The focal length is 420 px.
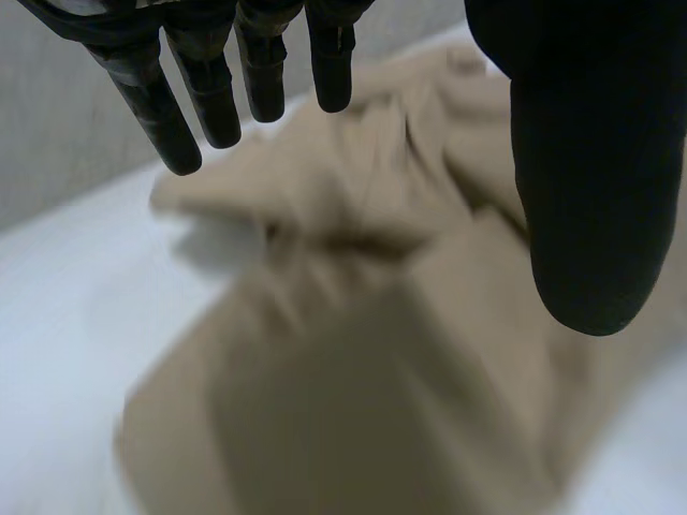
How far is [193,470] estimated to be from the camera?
19.2 cm

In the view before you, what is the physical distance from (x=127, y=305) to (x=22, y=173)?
454 mm

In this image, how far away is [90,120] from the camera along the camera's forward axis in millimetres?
629

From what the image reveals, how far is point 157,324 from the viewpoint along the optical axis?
0.293 m

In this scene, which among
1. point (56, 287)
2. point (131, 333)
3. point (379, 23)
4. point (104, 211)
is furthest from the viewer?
point (379, 23)

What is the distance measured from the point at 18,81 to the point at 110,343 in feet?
1.654

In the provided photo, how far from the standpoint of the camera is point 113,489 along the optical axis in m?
0.197

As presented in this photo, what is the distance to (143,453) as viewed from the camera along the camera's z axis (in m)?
0.206

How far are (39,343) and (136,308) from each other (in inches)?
3.24

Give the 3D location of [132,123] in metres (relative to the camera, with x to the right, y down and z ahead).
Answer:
(-0.332, -0.215, 0.656)

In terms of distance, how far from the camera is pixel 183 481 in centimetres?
18.9

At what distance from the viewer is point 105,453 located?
0.216 meters

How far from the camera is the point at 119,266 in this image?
38.8 cm

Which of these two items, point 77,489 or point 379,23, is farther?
point 379,23

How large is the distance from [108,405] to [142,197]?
0.365 meters

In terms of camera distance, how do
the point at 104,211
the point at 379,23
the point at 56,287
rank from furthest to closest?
1. the point at 379,23
2. the point at 104,211
3. the point at 56,287

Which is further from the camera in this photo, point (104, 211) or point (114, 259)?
point (104, 211)

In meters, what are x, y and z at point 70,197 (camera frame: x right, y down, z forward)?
(-0.431, -0.099, 0.656)

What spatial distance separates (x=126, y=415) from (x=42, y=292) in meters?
0.243

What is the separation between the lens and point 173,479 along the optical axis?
192mm

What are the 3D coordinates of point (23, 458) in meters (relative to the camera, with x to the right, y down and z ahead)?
(-0.177, 0.109, 0.230)

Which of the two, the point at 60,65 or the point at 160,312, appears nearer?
the point at 160,312

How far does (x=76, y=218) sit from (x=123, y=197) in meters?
0.066
